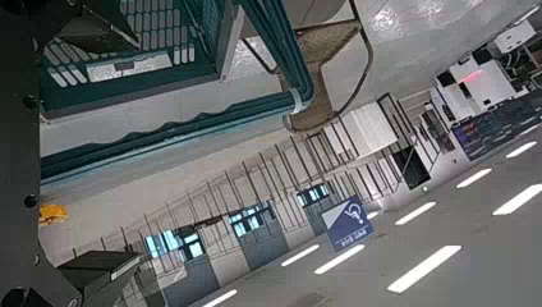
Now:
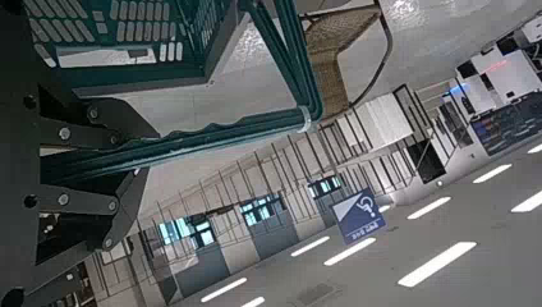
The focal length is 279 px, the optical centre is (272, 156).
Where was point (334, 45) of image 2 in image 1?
[318, 57]
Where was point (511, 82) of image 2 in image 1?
[487, 90]
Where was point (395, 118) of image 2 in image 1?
[380, 126]
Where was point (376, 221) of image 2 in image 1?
[364, 228]
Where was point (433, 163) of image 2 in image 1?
[418, 169]
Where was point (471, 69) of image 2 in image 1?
[449, 78]
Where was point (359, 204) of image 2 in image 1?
[347, 211]
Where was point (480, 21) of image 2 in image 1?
[455, 33]
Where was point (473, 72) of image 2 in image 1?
[452, 81]
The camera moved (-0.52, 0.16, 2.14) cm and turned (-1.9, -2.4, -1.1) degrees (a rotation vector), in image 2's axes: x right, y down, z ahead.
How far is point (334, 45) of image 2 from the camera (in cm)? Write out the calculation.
Match in image 1: (318, 57)
Lens distortion: small
With the camera's turn undone = (318, 57) rotated by (1.9, 2.4, 1.1) degrees = (333, 47)
Disparity in y = 47 - 45 = 2 px, too small to triangulate
Depth ≈ 157.3 cm
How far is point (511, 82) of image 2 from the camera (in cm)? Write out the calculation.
Match in image 1: (487, 90)
Lens distortion: small
With the camera's turn undone = (487, 90) rotated by (1.9, 2.4, 1.1) degrees = (510, 82)
Disparity in x = 510 - 511 = -1 px, too small to triangulate
Depth ≈ 500.5 cm
